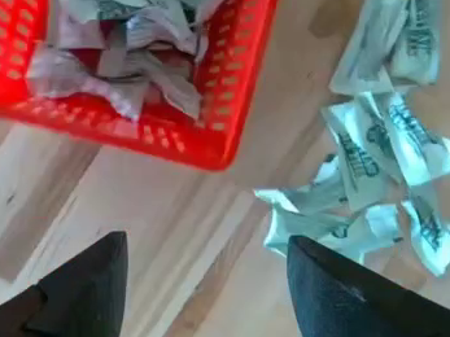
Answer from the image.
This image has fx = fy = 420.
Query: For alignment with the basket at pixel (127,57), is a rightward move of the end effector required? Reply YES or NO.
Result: NO
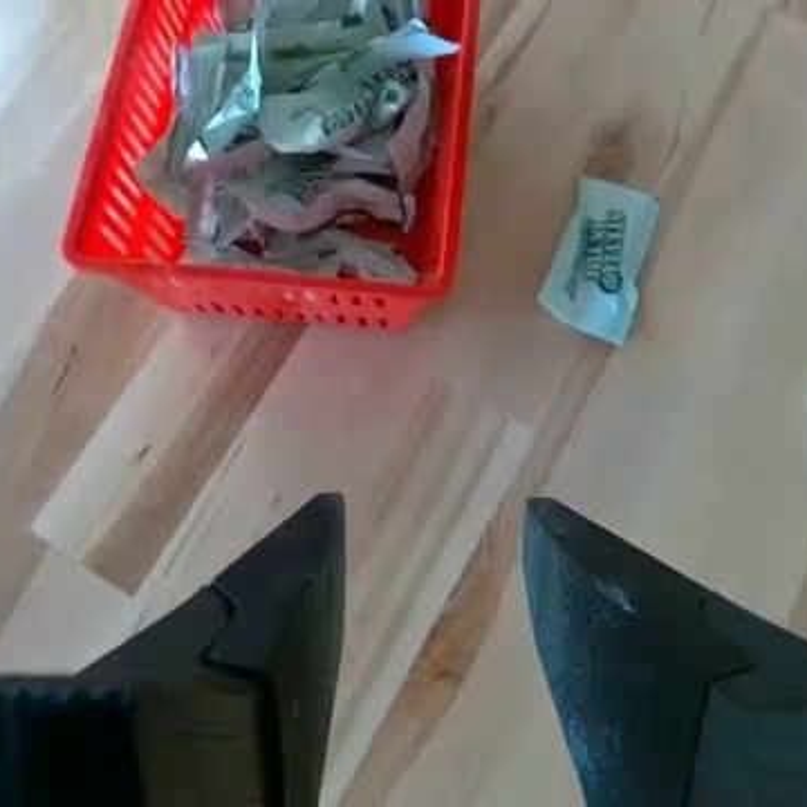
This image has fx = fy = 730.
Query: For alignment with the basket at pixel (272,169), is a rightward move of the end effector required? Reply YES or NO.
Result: NO
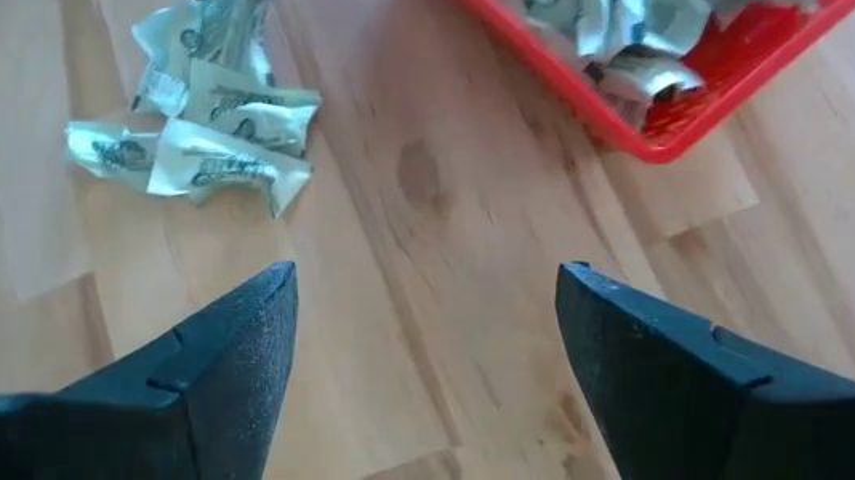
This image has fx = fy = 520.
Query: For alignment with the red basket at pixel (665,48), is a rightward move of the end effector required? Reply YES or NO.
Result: YES
